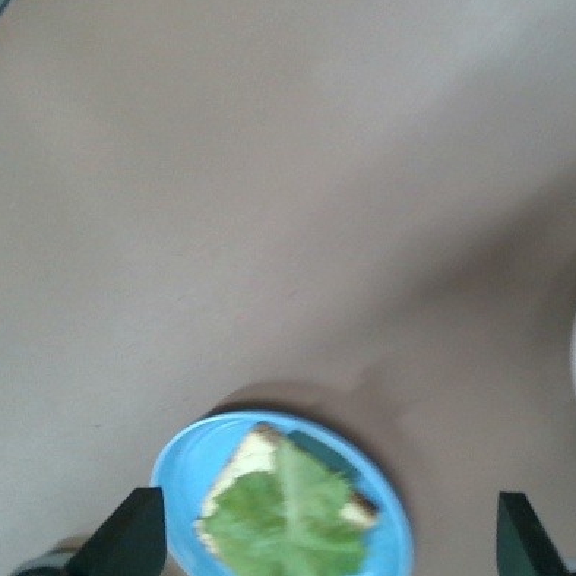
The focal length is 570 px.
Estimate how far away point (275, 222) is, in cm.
34.9
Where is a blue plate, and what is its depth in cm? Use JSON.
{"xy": [192, 459], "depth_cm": 42.3}
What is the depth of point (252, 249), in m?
0.36
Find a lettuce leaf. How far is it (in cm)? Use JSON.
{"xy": [277, 528], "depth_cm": 39.9}
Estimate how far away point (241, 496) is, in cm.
41.0
